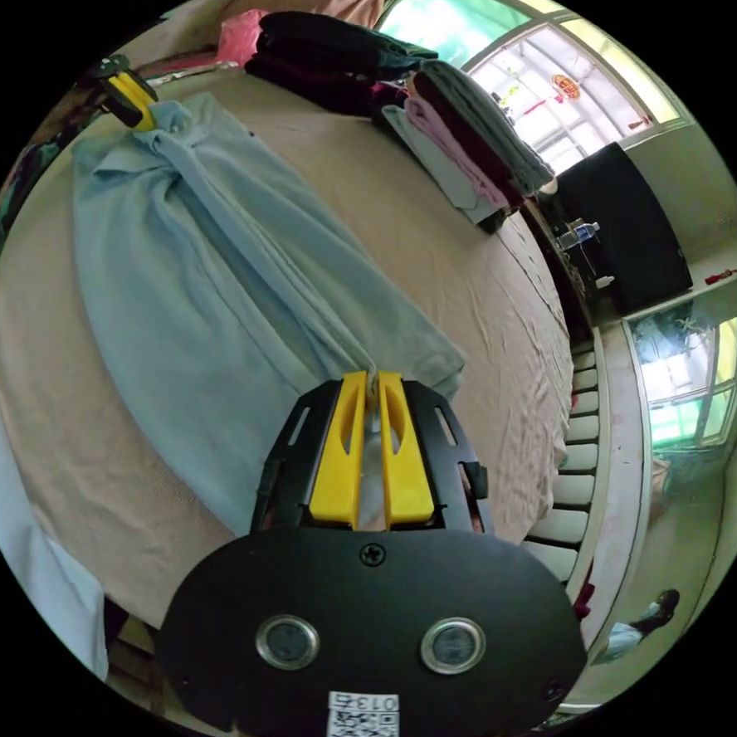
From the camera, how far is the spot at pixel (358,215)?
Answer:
The camera is separated from the spot at pixel (358,215) by 248 mm.
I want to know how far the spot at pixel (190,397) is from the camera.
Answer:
The spot at pixel (190,397) appears at a camera distance of 128 mm.
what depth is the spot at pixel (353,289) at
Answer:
Measured from the camera, the spot at pixel (353,289) is 204 mm away.
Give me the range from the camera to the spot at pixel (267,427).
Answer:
The distance from the camera to the spot at pixel (267,427) is 149 mm.
